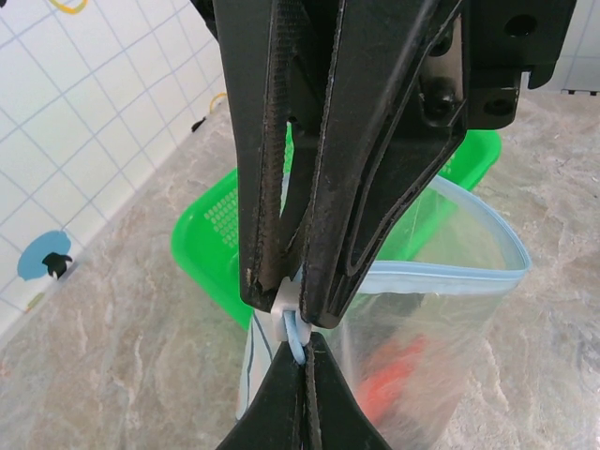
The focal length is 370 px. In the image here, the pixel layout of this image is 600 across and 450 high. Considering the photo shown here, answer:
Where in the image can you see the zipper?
[441, 274]

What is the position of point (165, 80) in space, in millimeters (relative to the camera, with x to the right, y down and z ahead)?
(-259, -284, 707)

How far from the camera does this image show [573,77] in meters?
0.624

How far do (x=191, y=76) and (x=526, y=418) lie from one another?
30.60 inches

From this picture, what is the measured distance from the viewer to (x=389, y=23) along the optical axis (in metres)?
0.068

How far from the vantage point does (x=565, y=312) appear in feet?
1.251

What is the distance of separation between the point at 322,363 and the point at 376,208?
1.66 inches

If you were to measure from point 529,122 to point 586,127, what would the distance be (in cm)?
7.3

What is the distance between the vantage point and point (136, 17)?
24.66 inches

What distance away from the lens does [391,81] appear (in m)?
0.069

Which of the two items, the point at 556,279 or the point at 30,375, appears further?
the point at 30,375

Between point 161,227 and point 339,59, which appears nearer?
point 339,59

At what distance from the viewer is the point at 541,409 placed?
0.335m

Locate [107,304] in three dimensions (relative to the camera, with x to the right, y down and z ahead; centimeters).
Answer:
(-27.9, 11.2, 53.0)

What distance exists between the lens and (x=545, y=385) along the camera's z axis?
346 mm

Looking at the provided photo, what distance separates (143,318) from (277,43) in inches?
19.61

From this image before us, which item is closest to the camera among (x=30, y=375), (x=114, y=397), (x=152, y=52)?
(x=114, y=397)

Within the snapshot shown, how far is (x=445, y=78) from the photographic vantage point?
9.7cm
